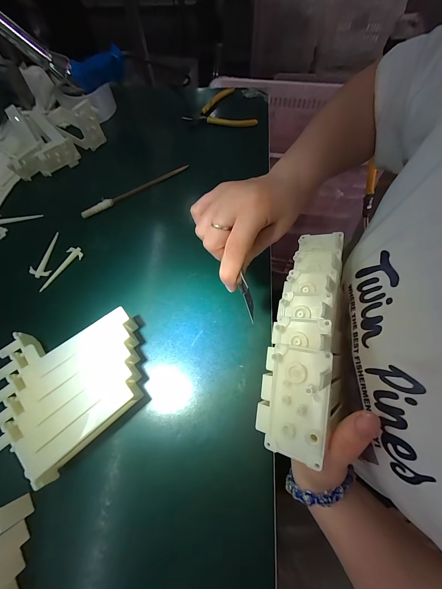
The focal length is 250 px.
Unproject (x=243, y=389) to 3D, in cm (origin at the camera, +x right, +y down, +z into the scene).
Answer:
(2.8, 12.2, 31.4)

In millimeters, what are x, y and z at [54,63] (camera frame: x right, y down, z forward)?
(-311, -428, 462)

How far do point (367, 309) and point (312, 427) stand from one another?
11.7 cm

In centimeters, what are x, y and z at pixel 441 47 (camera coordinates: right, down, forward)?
(18.1, -20.2, 21.5)

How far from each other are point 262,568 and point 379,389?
0.809 feet

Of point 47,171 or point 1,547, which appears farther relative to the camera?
point 47,171

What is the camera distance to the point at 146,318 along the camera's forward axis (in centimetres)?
35.5

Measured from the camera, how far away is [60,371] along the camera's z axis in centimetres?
27.6

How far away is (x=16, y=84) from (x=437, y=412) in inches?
31.80

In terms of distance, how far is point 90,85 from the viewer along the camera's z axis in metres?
0.487

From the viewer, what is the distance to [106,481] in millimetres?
273

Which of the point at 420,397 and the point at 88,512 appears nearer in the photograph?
the point at 420,397

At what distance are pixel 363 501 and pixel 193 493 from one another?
0.176 m

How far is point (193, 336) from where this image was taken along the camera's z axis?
34.4 centimetres

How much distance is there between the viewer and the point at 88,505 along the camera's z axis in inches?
10.44

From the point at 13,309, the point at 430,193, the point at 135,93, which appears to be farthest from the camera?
the point at 135,93

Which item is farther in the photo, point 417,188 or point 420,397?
point 417,188

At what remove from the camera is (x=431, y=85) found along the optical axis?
0.718ft

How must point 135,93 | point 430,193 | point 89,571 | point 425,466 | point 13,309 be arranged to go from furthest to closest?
point 135,93 > point 13,309 > point 89,571 > point 430,193 > point 425,466

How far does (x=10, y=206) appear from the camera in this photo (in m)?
0.427

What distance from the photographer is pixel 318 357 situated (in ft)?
0.565

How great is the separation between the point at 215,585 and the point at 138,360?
0.834 ft

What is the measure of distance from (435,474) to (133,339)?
32.1 centimetres
